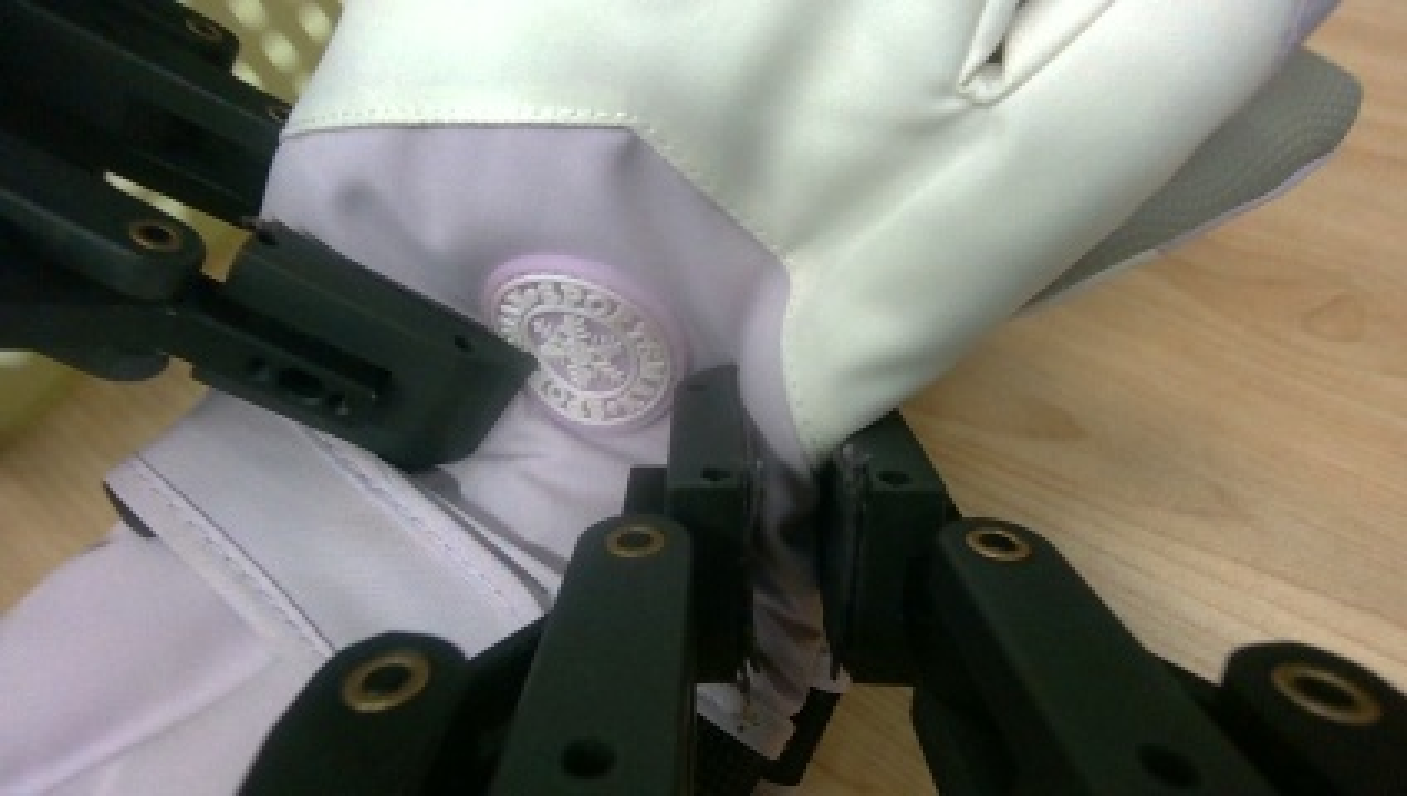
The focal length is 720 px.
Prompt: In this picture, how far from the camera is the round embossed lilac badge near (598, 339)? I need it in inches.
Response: 4 in.

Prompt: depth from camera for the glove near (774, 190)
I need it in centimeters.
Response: 8 cm.

